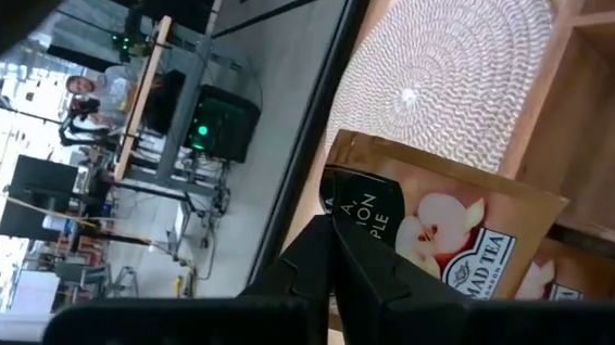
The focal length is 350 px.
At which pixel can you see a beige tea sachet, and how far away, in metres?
(461,242), 0.106 metres

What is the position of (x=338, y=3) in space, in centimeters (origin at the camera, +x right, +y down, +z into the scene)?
(17.9, -98.1, 203.6)

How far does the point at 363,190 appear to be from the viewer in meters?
0.105

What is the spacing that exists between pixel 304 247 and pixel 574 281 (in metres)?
0.122

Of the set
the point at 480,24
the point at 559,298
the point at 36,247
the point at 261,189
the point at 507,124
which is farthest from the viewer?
the point at 36,247

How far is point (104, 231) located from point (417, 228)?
340.2 centimetres

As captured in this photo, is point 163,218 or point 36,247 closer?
point 163,218

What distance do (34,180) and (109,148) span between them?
0.534 m

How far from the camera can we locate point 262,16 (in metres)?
3.016

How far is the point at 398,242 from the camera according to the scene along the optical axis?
0.350ft

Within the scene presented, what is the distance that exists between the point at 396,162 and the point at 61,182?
304.6cm

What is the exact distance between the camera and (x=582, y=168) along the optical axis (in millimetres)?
157

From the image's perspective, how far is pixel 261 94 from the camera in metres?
2.621

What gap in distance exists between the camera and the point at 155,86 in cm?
236.5

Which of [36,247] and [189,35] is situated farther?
[36,247]

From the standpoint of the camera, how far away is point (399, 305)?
57 mm

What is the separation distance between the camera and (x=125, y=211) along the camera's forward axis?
3.433 meters

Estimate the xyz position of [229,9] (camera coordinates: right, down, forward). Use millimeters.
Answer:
(-853, -1791, 3811)
